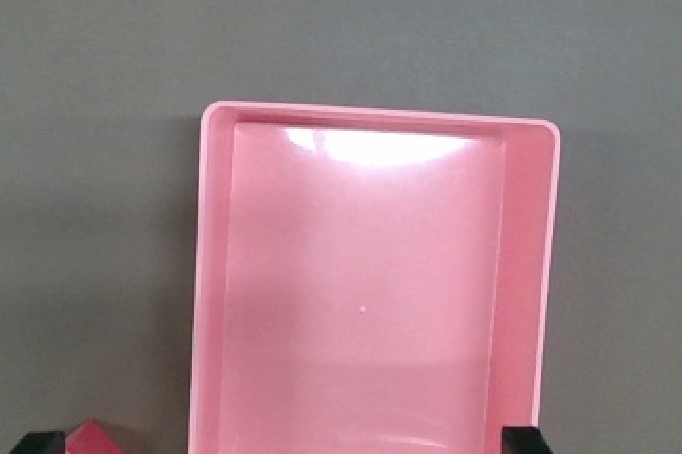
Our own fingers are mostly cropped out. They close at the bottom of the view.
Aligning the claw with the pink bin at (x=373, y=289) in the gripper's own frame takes 5 cm right and 8 cm down.
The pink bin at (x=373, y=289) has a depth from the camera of 59 cm.
